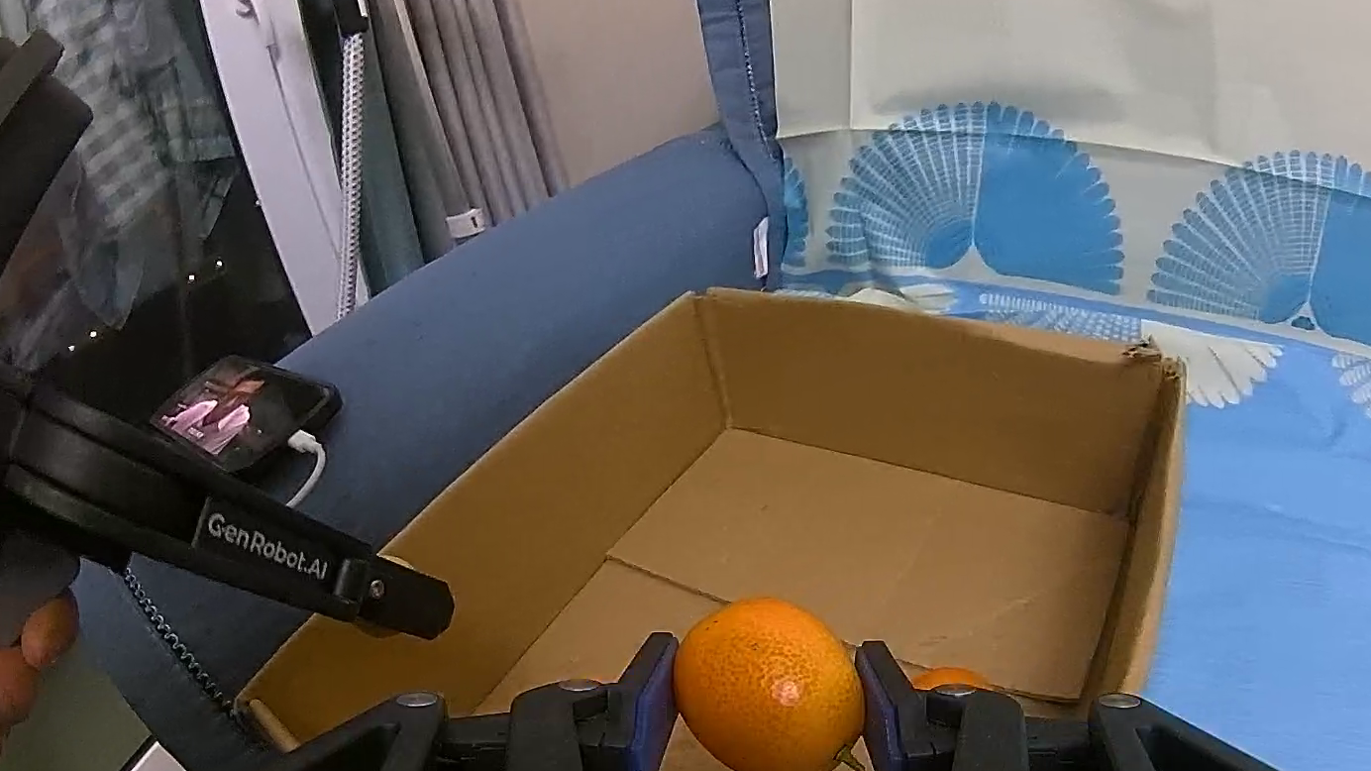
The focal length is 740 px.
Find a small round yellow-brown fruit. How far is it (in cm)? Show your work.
Pixel: (768, 693)
Edges: (706, 749), (832, 634)
Size in the image = √((832 - 706)² + (749 - 634)²) = 171 px
Physical size ≈ 2.9 cm
Depth = focal length · physical size / size in the image = 740 · 2.9 / 171 = 12.5 cm
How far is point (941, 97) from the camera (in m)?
0.548
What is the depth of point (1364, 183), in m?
0.410
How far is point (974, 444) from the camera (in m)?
0.393
